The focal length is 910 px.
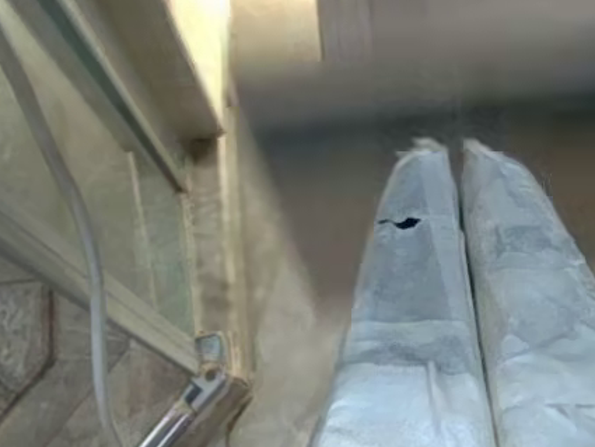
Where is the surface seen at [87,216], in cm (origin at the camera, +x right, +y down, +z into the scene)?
(-9.2, -0.3, 40.7)

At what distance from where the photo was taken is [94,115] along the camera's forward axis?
467 mm

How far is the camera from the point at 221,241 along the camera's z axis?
0.64 metres

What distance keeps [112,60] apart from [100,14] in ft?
0.09

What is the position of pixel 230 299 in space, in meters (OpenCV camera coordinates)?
(-0.045, 0.052, 0.624)

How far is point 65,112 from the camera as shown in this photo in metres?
0.41

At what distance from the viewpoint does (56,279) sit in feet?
1.15

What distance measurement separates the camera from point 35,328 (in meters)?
0.65

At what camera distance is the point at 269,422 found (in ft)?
2.06

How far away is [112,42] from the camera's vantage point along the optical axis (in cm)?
48.8

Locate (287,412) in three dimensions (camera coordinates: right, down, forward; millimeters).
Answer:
(-5, 132, 630)

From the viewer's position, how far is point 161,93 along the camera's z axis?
0.58 m

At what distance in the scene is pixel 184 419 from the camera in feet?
1.94
